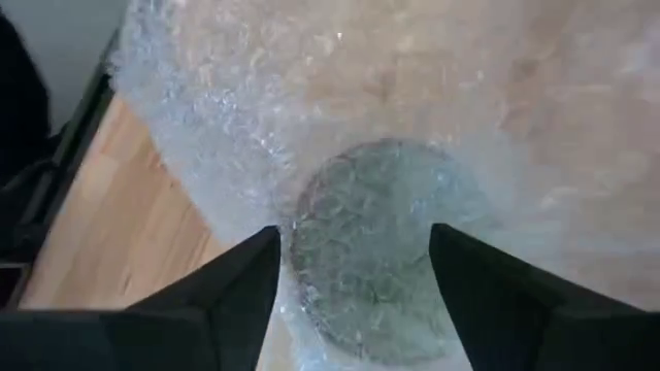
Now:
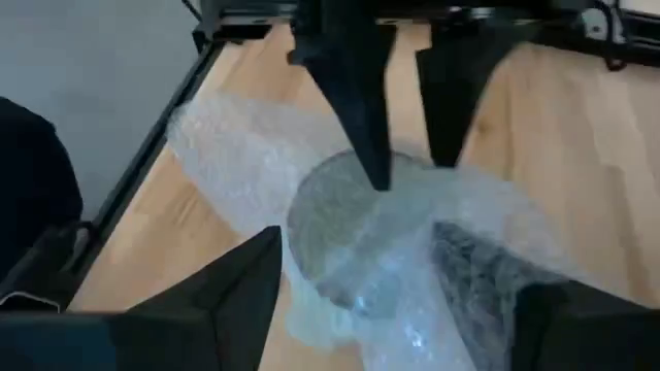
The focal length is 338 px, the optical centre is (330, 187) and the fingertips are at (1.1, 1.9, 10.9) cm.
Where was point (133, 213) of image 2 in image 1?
[99, 153]
